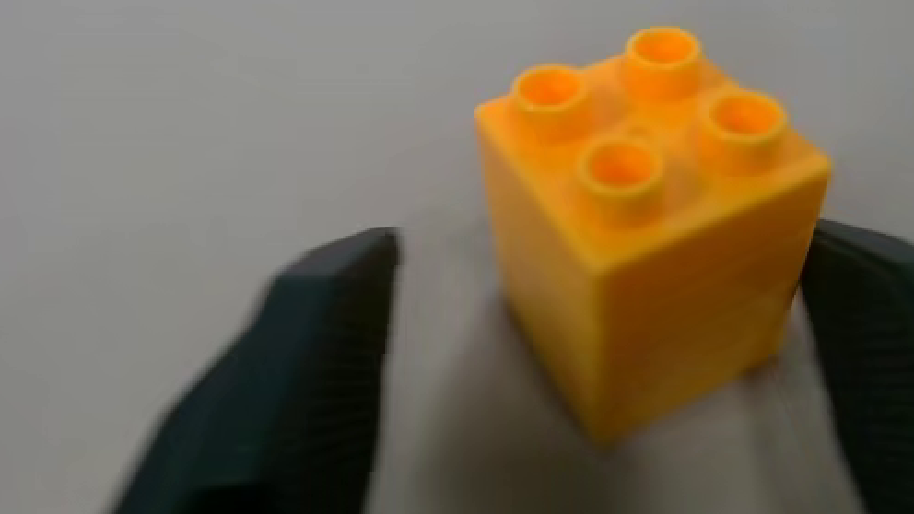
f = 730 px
10 cm wide hole, the orange-yellow cube pass or not
Return a boolean.
true

camera to the orange-yellow cube distance pls
Use cm.
7.4

